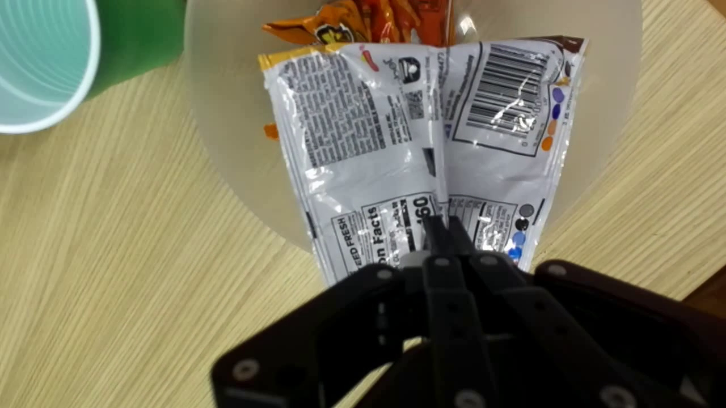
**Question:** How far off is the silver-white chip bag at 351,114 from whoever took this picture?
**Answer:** 163 mm

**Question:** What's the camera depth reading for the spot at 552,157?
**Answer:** 172 mm

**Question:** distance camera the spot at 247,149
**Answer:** 220 mm

